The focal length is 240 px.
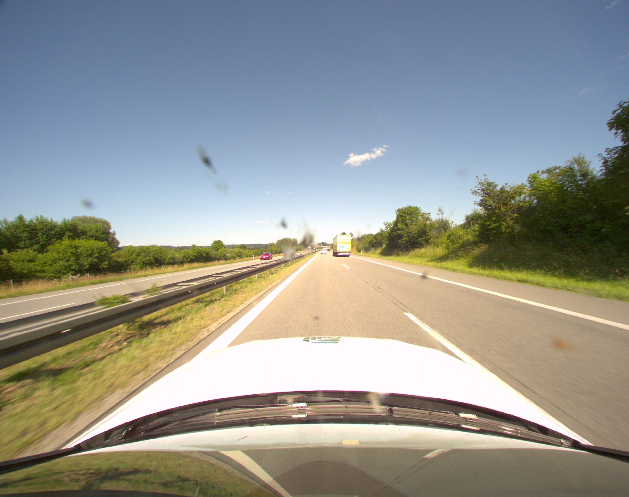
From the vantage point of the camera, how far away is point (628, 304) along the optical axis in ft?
19.4

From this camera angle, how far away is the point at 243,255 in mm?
76467

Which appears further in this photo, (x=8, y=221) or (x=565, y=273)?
(x=8, y=221)

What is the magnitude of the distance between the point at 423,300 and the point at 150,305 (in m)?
6.54

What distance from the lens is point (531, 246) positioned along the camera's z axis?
14.3 meters

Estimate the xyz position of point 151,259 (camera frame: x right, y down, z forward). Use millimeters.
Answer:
(-24175, 1733, 33920)

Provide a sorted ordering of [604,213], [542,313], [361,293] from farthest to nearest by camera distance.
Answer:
[604,213] > [361,293] > [542,313]

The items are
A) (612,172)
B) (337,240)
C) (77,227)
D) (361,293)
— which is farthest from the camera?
(77,227)

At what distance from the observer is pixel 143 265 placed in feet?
106

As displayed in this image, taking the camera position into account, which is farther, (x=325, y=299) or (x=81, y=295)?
(x=81, y=295)

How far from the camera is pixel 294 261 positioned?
27357mm

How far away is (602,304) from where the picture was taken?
5.88 m

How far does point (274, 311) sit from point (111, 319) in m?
3.08

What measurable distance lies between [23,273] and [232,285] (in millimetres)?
23708

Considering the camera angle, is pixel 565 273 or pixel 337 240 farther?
pixel 337 240

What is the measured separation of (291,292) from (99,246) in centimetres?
2762

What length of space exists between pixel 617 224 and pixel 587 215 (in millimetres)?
1303

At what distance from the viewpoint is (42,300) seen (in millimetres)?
9641

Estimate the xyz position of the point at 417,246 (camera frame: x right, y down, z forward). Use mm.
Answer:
(13493, -94, 32201)

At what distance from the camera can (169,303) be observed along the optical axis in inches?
188

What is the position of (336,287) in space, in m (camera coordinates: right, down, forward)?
(0.70, 1.57, 9.28)

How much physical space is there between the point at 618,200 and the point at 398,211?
1084 inches

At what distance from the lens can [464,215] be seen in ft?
86.7
